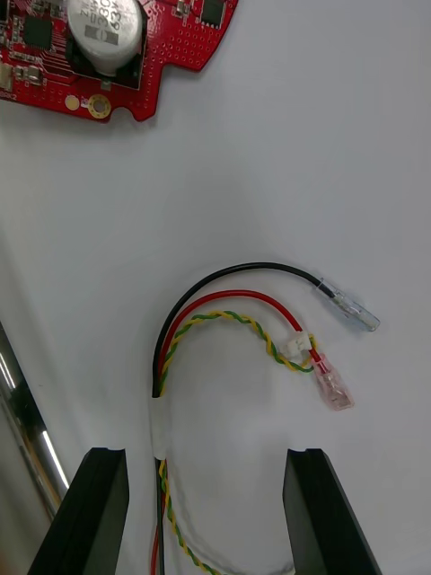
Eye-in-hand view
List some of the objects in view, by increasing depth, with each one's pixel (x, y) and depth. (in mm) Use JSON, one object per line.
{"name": "red circuit board", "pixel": [184, 41], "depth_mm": 94}
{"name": "shiny metal tube", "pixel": [18, 406], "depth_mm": 117}
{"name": "wire harness", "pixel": [332, 388], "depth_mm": 121}

